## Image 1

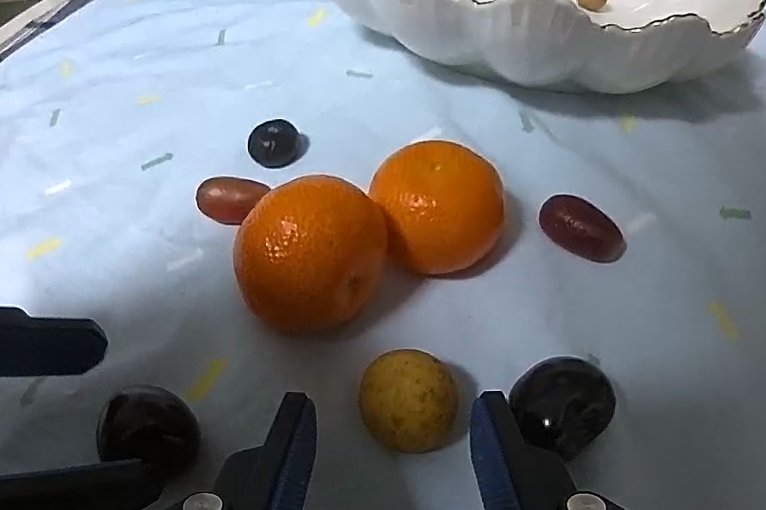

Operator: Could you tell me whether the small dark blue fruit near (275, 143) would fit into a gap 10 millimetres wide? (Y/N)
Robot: N
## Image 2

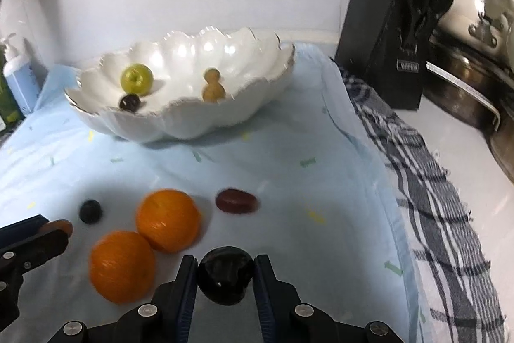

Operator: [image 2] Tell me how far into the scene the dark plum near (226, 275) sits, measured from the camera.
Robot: 109 millimetres
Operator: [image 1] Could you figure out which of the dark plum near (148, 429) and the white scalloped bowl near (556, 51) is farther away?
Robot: the white scalloped bowl
